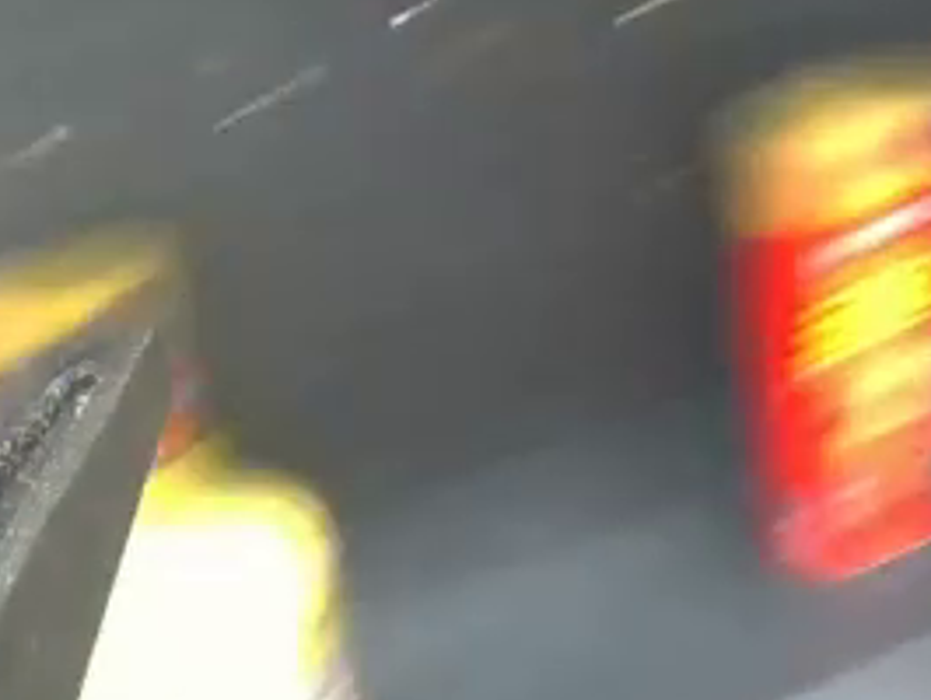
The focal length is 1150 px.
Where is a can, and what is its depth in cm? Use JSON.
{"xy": [852, 145], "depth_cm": 43.4}
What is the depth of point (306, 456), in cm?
50.1
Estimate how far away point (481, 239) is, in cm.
49.3
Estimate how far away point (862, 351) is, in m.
0.466
